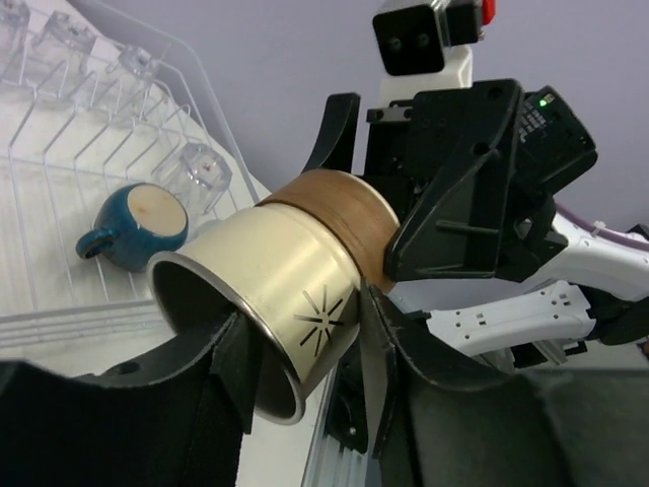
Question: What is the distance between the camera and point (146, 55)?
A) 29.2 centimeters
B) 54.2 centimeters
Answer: B) 54.2 centimeters

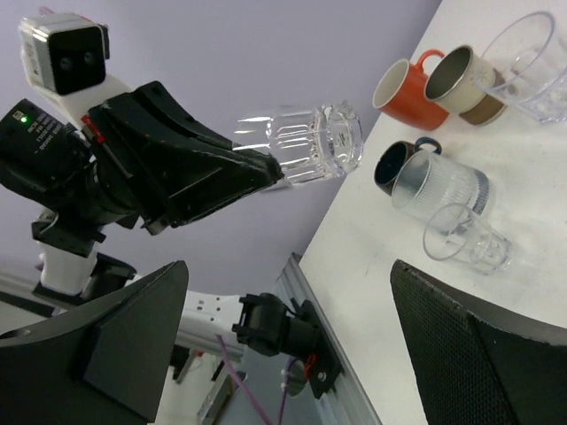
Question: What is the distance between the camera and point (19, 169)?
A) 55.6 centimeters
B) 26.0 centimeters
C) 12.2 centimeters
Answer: B) 26.0 centimeters

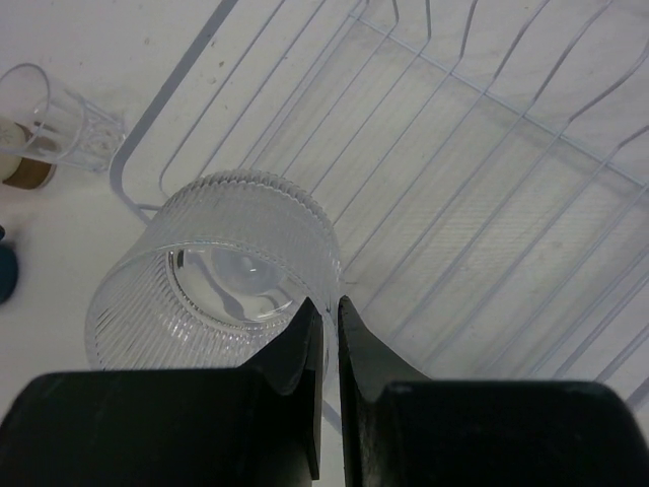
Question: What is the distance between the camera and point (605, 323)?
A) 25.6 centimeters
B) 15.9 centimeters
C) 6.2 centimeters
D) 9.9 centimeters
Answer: A) 25.6 centimeters

